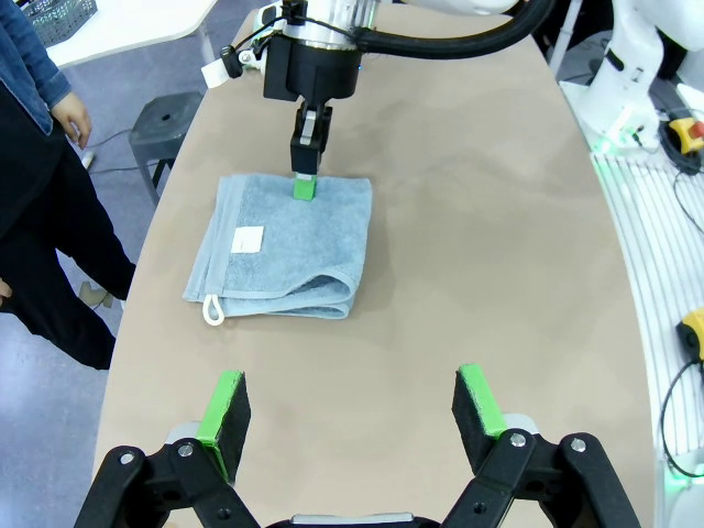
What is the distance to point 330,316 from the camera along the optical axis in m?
0.396

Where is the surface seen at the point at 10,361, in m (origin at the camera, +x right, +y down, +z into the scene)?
(-1.486, 0.394, 1.251)

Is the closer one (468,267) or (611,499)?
(611,499)

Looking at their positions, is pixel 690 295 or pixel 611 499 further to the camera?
pixel 690 295

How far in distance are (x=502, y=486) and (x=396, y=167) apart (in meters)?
0.449

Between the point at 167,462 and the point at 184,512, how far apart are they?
0.296 meters

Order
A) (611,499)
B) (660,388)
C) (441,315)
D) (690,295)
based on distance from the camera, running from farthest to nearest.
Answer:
(690,295) → (660,388) → (441,315) → (611,499)

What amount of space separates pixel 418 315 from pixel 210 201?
286mm

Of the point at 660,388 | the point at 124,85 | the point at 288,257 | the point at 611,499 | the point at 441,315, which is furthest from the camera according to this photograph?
the point at 124,85

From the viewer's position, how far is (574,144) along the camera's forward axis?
0.515 metres

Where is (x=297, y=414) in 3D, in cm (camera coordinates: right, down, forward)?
(-4.9, 13.3, 35.3)

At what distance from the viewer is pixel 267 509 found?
31.0cm

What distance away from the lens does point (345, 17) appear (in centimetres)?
30.2

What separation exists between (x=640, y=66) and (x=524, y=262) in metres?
0.528

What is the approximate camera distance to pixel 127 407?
1.158 feet

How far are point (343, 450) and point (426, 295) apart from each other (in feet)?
0.577

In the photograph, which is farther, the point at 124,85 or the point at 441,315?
the point at 124,85

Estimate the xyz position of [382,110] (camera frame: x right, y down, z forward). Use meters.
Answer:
(0.046, -0.232, 0.543)

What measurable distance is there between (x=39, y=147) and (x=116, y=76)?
6.977ft

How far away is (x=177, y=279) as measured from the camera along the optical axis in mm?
422

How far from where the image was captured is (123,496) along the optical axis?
2.88 inches

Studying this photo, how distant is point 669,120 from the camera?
727 millimetres

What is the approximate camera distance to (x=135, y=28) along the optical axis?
76.3 centimetres
